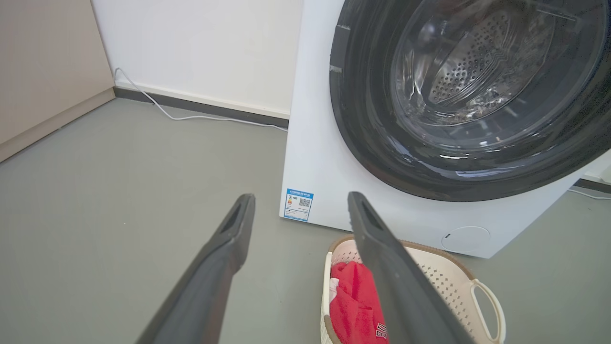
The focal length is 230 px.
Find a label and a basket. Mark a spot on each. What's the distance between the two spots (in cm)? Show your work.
Label: at (298, 204), depth ≈ 60.2 cm
Basket: at (455, 282), depth ≈ 46.2 cm
Difference in the image plane ≈ 34.8 cm
Depth difference = 60.2 - 46.2 = 14.0 cm
Total distance = √(difference in the image plane² + depth difference²) = √(34.8² + 14.0²) = 37.5 cm
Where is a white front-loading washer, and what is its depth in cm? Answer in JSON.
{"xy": [450, 106], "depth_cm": 41.8}
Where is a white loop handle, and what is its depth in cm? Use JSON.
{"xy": [501, 325], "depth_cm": 36.4}
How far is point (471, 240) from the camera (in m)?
0.58
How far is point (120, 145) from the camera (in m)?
0.83
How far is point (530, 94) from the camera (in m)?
0.39
